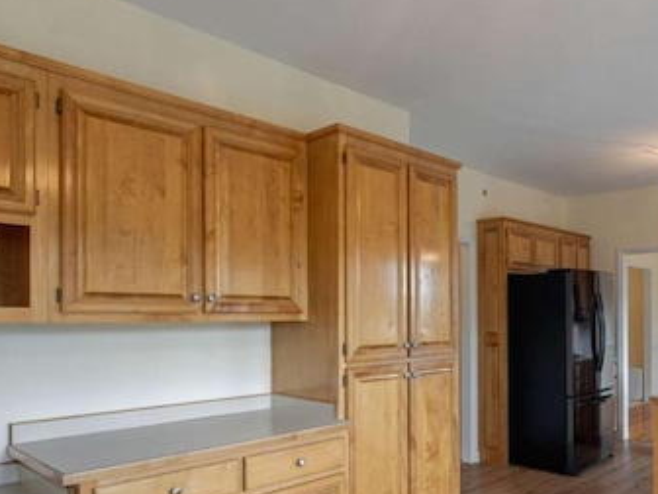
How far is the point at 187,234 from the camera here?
7.95 ft

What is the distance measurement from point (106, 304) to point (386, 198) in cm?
132

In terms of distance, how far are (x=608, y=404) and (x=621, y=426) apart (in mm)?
1011

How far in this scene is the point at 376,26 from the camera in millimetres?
2663

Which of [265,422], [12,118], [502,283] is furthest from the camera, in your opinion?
[502,283]

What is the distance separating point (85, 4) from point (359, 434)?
6.99ft

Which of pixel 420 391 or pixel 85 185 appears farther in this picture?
pixel 420 391

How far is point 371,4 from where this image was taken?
2.50m

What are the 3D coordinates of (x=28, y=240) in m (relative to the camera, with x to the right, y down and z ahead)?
(-0.99, -0.01, 2.13)

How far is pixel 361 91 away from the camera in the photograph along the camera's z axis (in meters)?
3.41

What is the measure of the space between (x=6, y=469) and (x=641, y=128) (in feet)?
13.2

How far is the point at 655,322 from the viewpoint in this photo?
22.9 ft

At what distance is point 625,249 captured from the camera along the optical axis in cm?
546

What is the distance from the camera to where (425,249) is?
2951mm

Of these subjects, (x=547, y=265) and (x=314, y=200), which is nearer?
(x=314, y=200)

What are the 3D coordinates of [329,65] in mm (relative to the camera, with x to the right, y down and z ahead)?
(35, -934, 3105)

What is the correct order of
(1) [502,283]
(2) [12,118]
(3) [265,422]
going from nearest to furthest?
1. (2) [12,118]
2. (3) [265,422]
3. (1) [502,283]

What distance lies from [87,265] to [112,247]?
111 millimetres

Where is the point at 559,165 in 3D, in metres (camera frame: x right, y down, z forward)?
(2.05, -0.72, 4.77)

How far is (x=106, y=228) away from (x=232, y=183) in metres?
0.55

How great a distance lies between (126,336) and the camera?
2.53 meters

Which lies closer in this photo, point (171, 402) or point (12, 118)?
point (12, 118)

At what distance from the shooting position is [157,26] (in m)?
2.76
